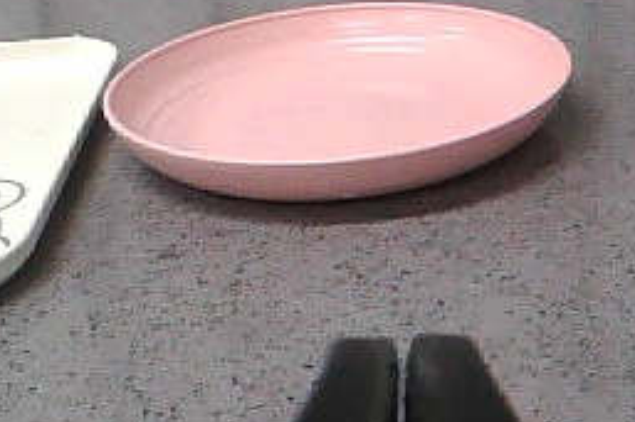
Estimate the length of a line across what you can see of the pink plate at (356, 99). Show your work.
Actual size ≈ 18.8 cm
Endpoints: (107, 117), (561, 86)
Size in pixels = √((561 - 107)² + (117 - 86)²) = 455 px
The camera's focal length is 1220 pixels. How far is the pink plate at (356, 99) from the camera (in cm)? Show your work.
Distance = focal length × actual size / size in pixels = 1220 × 18.8 / 455 = 50.4 cm
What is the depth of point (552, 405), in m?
0.338
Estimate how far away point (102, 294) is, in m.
0.412
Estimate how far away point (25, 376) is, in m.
0.369
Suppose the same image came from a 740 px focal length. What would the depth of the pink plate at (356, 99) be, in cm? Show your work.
Distance = focal length × actual size / size in pixels = 740 × 18.8 / 455 = 30.6 cm
